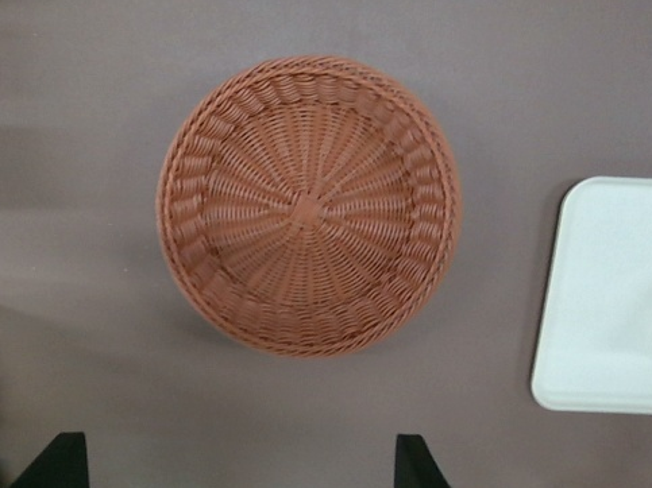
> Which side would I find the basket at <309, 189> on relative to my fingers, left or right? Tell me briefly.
Right, I think.
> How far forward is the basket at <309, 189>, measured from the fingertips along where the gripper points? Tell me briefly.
398 mm forward.
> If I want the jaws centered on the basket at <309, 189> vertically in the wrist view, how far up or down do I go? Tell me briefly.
Approximately 76 mm up.
